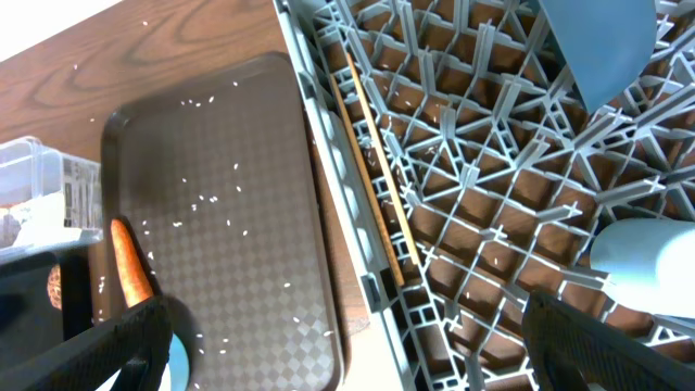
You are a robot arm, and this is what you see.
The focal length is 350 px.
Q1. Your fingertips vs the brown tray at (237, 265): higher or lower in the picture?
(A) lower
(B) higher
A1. A

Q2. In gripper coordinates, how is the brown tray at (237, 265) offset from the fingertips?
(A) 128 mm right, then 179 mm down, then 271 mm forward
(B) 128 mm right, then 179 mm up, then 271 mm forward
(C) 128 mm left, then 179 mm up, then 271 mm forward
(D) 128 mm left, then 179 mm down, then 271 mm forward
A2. D

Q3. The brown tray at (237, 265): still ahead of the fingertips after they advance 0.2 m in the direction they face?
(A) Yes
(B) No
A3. A

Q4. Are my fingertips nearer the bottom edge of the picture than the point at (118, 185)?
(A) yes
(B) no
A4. A

